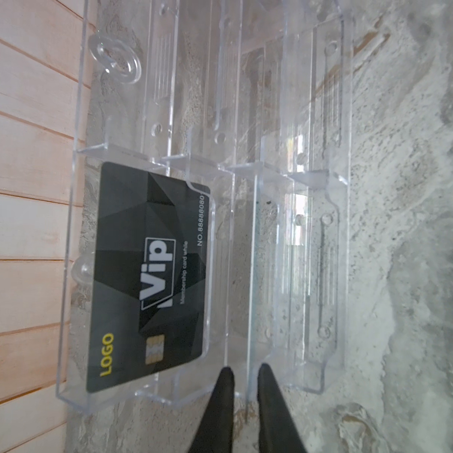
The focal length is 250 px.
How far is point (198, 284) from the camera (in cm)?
13.4
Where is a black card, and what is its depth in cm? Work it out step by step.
Location: (150, 261)
Edges: (94, 277), (205, 284)
Size in the image = √((205 − 94)² + (284 − 277)²) = 111 px
True size ≈ 5.2 cm
Distance = focal length × true size ÷ size in the image = 250 × 5.2 ÷ 111 = 11.7 cm
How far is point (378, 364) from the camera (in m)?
0.134
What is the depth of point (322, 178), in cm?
15.4
